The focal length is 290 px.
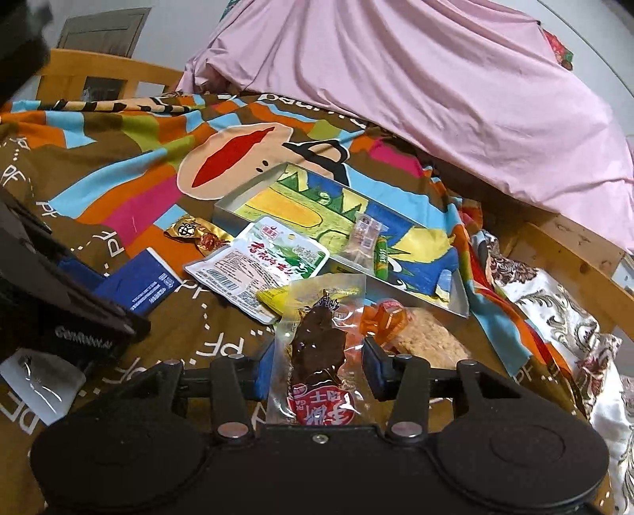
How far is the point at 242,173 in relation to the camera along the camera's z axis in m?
0.481

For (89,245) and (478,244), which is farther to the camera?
(478,244)

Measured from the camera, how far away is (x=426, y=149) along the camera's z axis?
0.706 metres

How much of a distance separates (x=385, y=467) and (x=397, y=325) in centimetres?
22.8

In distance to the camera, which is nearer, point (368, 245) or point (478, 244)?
point (368, 245)

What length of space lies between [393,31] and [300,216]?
715 millimetres

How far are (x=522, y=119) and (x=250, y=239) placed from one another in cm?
76.2

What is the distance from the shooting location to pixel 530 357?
269mm

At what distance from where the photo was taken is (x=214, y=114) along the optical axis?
1.893 ft

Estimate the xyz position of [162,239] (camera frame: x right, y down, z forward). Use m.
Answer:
(-0.174, -0.036, 0.293)

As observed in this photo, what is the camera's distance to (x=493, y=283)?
0.506m

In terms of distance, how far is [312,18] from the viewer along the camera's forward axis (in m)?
0.736

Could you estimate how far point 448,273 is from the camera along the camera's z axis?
0.459 m

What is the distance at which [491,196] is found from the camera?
82.3cm

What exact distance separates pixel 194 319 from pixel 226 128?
0.469 m

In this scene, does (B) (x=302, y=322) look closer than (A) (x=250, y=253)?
Yes

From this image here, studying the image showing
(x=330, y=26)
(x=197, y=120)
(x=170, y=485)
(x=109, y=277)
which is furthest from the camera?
(x=330, y=26)

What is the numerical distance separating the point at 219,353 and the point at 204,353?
1.1 centimetres

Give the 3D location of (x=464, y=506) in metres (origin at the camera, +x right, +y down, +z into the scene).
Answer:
(0.024, 0.038, 0.033)

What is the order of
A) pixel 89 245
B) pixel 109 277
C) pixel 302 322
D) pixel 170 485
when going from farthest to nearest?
pixel 89 245 → pixel 109 277 → pixel 302 322 → pixel 170 485

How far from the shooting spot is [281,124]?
0.624 meters

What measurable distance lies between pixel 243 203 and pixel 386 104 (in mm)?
537

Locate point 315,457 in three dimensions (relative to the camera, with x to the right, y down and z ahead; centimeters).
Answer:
(-0.1, 3.6, 4.9)
